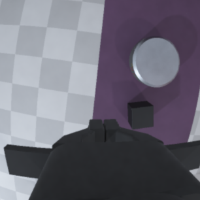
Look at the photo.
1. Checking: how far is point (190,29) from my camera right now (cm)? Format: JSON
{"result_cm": 27.2}
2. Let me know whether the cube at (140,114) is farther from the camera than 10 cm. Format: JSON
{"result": true}
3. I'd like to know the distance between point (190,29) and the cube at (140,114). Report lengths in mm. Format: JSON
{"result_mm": 195}
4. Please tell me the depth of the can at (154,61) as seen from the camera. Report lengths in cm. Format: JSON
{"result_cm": 24.9}
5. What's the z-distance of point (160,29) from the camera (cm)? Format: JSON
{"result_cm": 27.0}
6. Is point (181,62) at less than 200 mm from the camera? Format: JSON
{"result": false}
